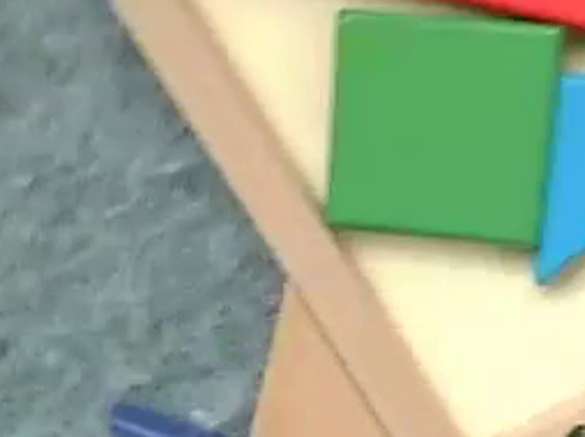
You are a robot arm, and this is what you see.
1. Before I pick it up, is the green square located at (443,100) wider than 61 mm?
No
